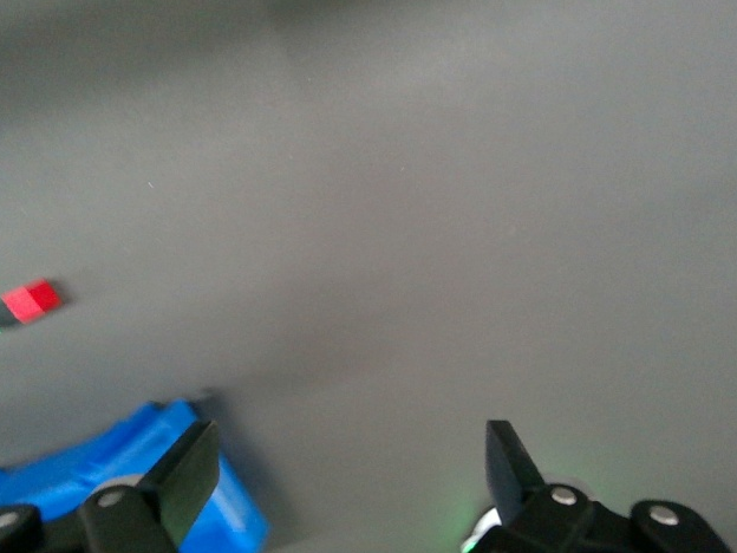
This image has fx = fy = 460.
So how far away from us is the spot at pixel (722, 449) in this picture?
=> I'd say 68.9 cm.
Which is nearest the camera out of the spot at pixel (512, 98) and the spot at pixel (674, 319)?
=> The spot at pixel (512, 98) sits closer.
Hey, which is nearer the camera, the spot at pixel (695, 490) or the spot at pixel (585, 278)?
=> Looks like the spot at pixel (585, 278).
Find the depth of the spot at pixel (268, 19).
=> Close to 50.8 cm.
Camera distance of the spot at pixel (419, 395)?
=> It's about 65.6 cm away.
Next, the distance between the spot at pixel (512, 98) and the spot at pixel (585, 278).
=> roughly 25.3 cm
